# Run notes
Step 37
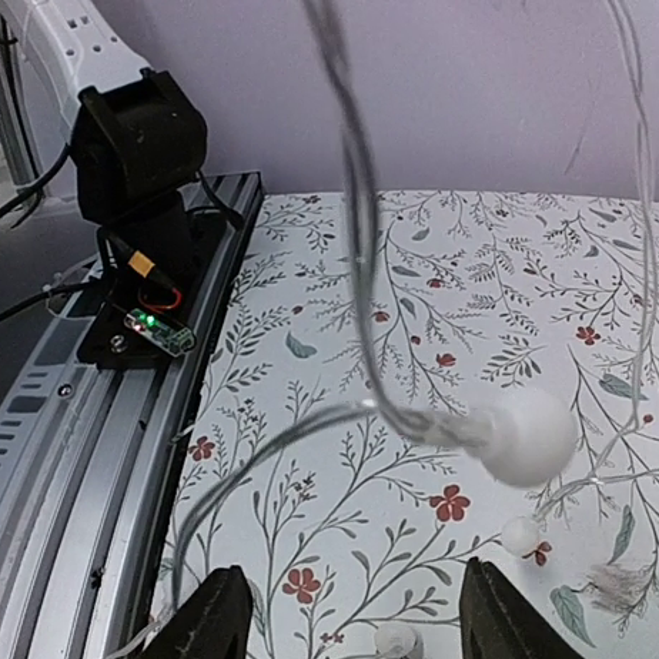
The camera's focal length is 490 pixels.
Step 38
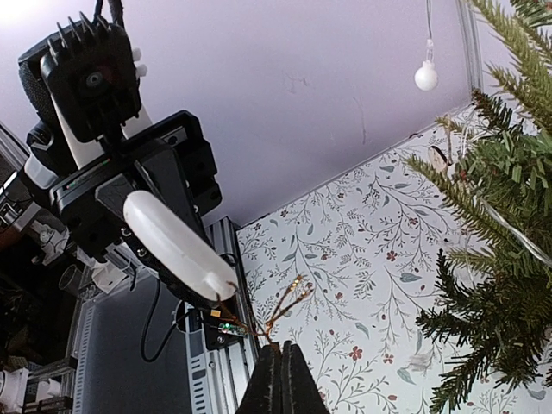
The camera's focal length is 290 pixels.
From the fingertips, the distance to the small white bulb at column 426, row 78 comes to 16.6 centimetres.
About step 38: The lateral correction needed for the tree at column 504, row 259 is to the right.
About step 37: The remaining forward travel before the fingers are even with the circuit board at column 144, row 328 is 20.7 centimetres.
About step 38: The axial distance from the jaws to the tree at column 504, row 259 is 3.7 centimetres.
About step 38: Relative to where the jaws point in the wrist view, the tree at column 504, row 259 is 0.8 centimetres up.
